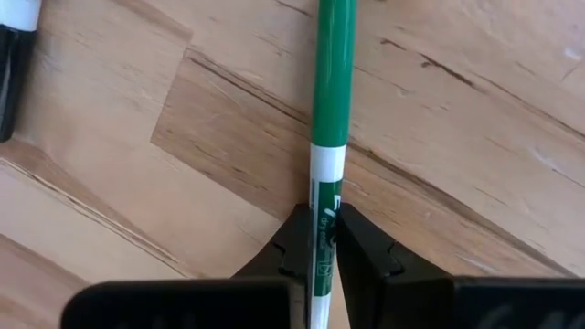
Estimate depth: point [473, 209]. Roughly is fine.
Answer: Roughly 4 in
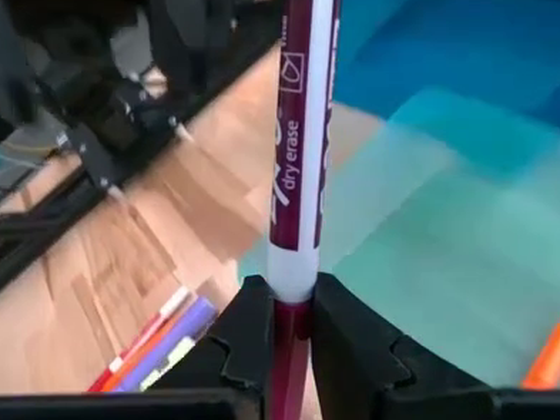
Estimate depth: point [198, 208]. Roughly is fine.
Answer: Roughly 18 in
